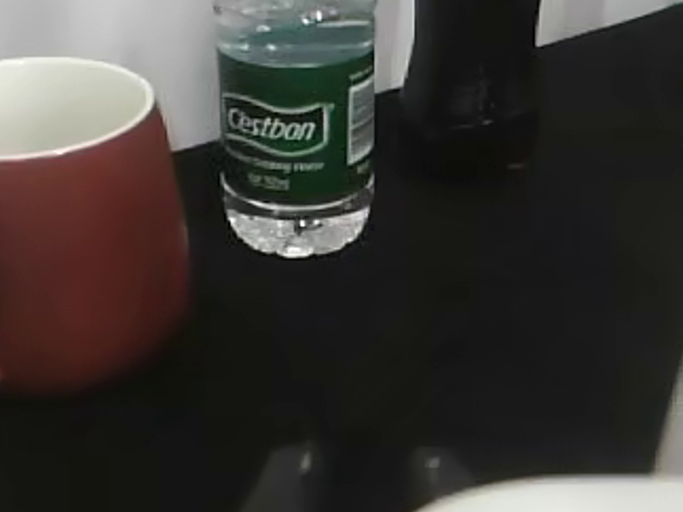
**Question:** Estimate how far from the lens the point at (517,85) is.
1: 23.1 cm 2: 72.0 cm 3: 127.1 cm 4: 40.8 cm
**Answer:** 4: 40.8 cm

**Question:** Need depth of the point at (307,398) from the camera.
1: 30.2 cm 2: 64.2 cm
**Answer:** 1: 30.2 cm

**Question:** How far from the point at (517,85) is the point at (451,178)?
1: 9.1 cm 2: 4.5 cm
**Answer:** 2: 4.5 cm

